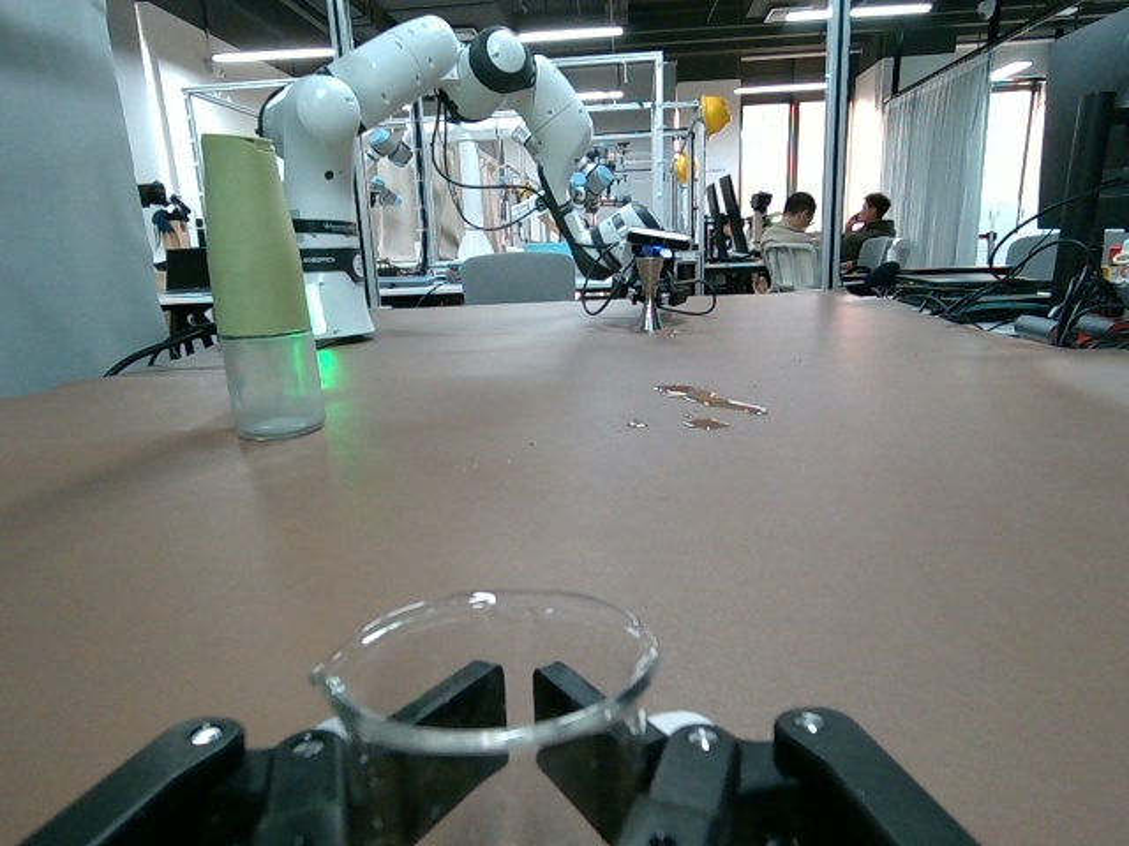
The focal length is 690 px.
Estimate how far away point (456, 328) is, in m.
1.247
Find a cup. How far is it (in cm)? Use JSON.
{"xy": [487, 705], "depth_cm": 13.9}
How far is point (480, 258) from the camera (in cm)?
270.9
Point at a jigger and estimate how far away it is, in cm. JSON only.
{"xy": [648, 265], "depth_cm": 110.5}
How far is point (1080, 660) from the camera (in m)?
0.232
